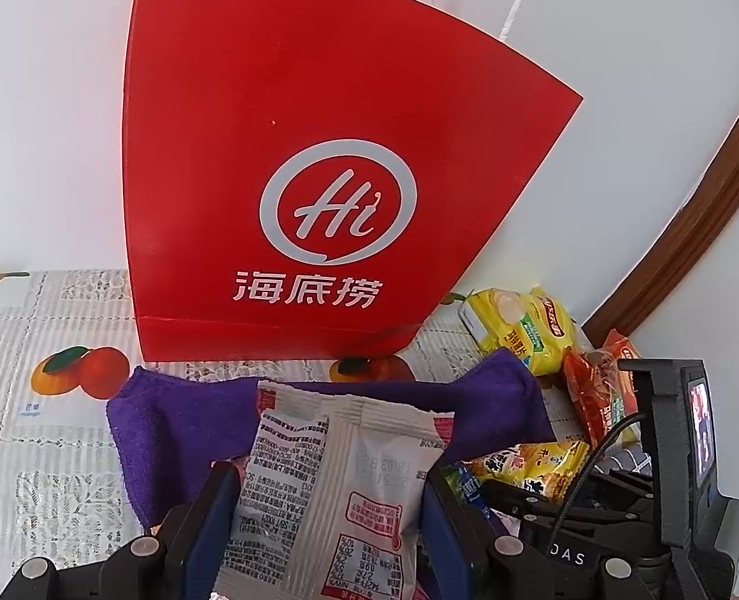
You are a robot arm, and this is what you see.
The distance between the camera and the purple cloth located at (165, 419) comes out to 20.6 centimetres.
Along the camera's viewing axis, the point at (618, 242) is 50.1 centimetres out.
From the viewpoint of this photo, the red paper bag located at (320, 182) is 18.8 centimetres away.
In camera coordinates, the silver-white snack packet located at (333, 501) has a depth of 9.8 centimetres.
